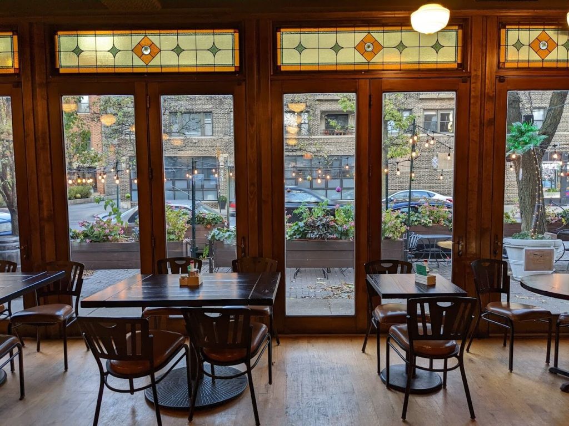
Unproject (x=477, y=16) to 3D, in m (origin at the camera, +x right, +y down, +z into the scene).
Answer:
(1.85, -1.89, 3.89)

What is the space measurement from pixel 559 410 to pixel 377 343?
127 cm

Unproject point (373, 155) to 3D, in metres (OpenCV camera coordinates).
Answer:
(0.88, -0.58, 4.06)

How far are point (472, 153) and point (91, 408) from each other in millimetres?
3946

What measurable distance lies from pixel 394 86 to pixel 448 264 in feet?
6.16

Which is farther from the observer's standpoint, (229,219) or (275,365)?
(229,219)

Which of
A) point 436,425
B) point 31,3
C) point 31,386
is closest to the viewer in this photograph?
point 436,425

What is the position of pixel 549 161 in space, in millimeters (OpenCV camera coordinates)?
(2723, -529, 4180)

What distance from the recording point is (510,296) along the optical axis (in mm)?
4258

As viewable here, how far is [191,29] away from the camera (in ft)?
13.1

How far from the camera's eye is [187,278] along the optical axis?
319 centimetres

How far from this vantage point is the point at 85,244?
425 centimetres

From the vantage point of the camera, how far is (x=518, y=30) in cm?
396

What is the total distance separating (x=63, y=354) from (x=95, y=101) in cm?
248

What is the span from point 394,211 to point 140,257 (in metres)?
2.64

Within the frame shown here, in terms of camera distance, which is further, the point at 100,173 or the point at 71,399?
the point at 100,173

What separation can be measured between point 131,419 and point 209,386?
22.4 inches

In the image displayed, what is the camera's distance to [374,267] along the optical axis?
12.5 ft

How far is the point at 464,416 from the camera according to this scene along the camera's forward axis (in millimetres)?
2723

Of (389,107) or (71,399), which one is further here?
(389,107)

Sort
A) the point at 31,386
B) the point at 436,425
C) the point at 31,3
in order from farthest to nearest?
the point at 31,3, the point at 31,386, the point at 436,425

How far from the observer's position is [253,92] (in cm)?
400

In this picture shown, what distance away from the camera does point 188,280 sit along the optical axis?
317cm
